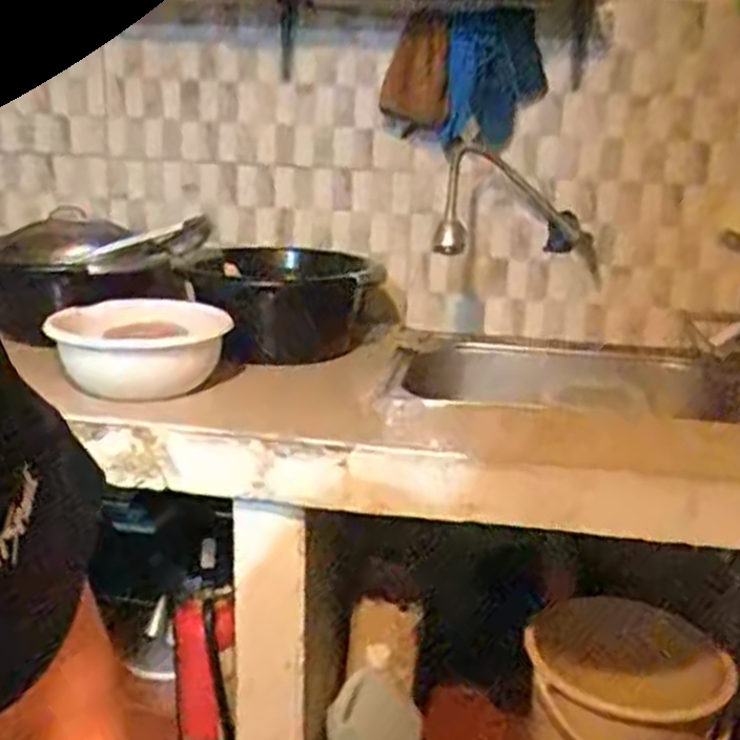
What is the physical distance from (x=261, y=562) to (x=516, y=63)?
3.528 feet

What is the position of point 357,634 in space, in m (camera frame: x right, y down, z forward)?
(-0.019, 0.421, 1.347)

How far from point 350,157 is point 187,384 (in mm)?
607

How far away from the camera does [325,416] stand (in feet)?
5.676

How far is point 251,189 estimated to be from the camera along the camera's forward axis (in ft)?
5.521

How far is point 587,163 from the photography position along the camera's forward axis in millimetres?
1669

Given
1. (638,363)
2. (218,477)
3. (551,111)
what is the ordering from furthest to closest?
1. (551,111)
2. (638,363)
3. (218,477)

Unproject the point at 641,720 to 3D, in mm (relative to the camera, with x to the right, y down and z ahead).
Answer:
(386, 498, 1201)

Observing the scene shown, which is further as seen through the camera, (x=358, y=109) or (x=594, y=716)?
(x=358, y=109)

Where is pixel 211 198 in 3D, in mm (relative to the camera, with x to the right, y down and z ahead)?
(-319, -347, 1702)

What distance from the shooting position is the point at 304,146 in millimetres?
1666

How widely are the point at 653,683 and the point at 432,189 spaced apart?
0.963 metres

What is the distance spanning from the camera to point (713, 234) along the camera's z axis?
172.0 centimetres

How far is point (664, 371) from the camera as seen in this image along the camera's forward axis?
1.522 meters

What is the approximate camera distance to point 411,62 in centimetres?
166.6

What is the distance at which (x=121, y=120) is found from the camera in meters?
1.721

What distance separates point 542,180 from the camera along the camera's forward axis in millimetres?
1631

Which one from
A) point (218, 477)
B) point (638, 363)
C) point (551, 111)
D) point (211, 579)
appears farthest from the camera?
point (551, 111)

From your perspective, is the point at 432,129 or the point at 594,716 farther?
the point at 432,129

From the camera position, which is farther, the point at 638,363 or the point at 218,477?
the point at 638,363

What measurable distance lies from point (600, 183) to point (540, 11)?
0.353 m

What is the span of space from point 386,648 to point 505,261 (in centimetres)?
77.9

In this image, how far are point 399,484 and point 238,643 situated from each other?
363 mm
